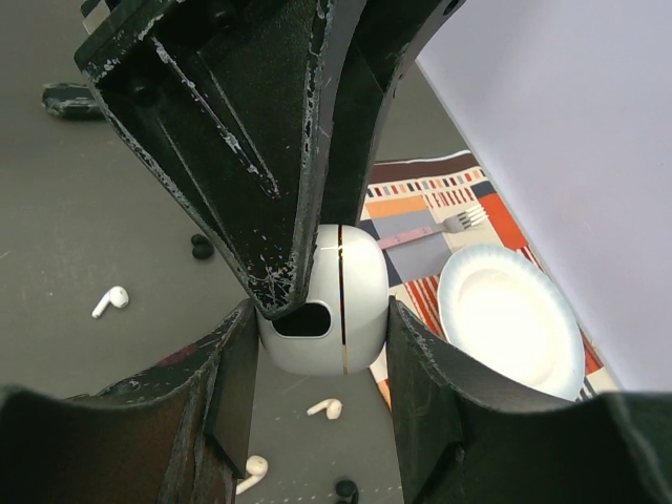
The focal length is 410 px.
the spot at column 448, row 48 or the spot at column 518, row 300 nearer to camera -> spot at column 518, row 300
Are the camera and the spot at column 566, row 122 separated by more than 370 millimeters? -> Yes
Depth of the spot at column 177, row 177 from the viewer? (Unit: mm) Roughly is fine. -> 112
